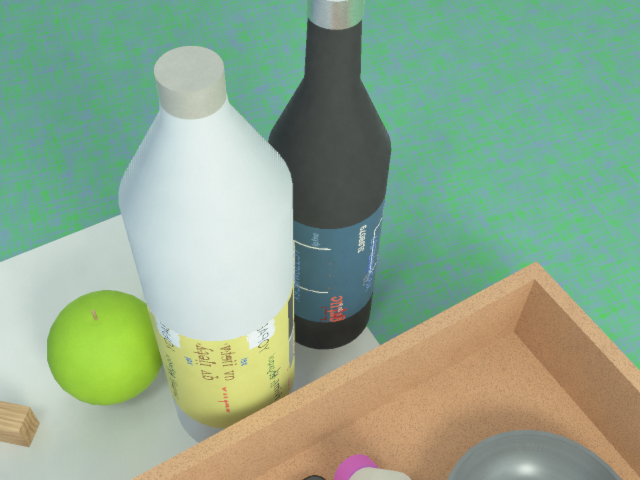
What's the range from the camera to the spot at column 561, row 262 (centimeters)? The depth is 67.5 centimetres.
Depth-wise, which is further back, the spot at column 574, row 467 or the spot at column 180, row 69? The spot at column 574, row 467 is farther.
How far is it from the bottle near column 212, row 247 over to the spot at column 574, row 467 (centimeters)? Roughly 31.5 centimetres.
